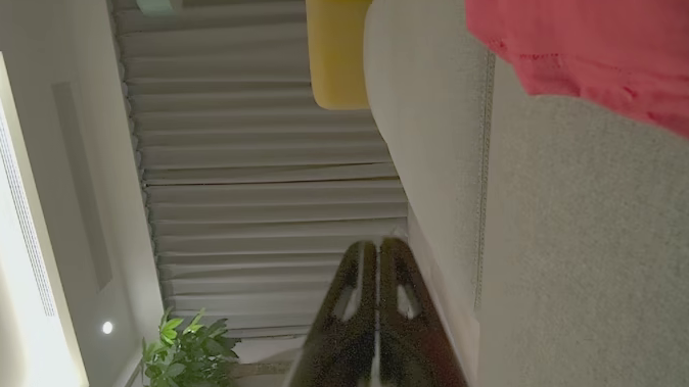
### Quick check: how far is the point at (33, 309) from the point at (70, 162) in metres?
1.00 m

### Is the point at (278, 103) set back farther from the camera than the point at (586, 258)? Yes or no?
yes

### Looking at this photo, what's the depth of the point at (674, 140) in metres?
0.16 m

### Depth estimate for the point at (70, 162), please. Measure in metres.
3.56 m

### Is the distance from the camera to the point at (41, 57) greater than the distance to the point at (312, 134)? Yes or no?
no

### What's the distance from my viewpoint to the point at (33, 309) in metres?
3.30 m

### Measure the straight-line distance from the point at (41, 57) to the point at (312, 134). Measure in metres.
1.80 m

